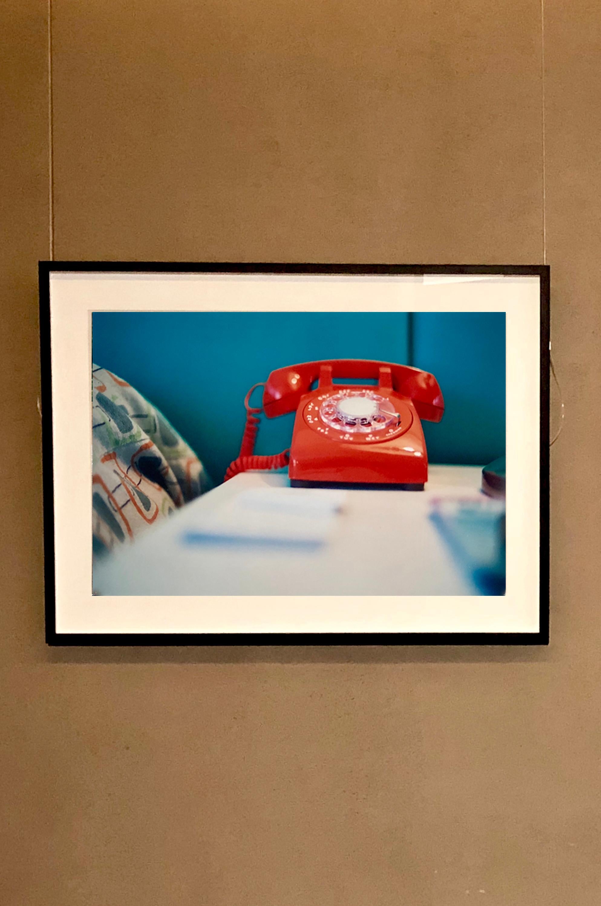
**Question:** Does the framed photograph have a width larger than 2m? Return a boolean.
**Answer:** false

